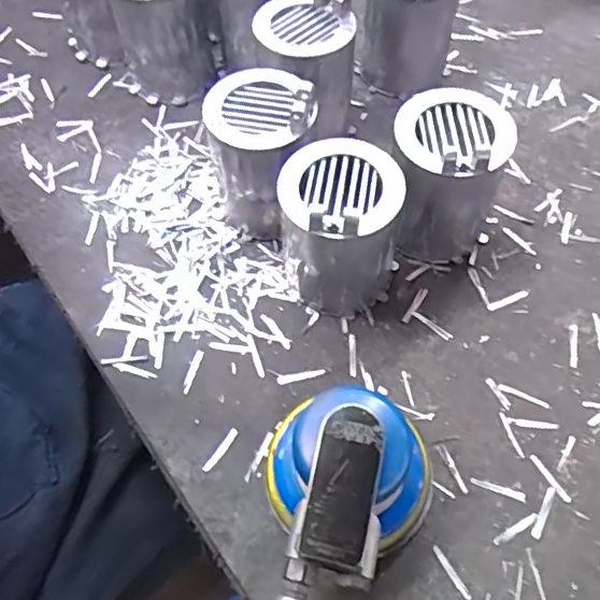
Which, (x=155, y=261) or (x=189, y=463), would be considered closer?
(x=189, y=463)

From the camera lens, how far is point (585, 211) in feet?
1.771

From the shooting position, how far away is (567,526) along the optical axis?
1.332 feet

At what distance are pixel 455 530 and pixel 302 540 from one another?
0.131 m

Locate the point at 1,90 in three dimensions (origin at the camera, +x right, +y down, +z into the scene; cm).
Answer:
(-32.6, -22.8, 65.8)

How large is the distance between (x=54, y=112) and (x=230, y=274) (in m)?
0.290

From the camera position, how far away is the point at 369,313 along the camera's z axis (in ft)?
1.629

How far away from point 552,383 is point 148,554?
0.351m

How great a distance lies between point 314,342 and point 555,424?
19.0cm

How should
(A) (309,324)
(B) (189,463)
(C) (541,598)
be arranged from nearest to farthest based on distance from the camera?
(C) (541,598) → (B) (189,463) → (A) (309,324)

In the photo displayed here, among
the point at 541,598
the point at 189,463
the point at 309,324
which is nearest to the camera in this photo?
the point at 541,598

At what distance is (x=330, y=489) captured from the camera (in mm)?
336

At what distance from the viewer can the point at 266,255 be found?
53.1 cm

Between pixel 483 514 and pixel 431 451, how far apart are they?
0.054m

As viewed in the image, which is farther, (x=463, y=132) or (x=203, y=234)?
(x=203, y=234)

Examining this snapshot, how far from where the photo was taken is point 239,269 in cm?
52.4

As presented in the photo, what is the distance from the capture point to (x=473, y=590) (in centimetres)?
38.9

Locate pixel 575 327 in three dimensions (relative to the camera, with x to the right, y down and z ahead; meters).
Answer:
(0.221, 0.022, 0.483)

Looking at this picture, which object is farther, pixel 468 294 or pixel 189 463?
pixel 468 294

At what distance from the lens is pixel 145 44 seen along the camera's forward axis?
1.955 feet

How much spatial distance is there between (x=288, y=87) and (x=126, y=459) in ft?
1.159

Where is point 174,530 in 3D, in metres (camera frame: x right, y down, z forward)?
(-0.106, 0.196, 0.512)

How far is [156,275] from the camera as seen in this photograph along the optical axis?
1.712ft
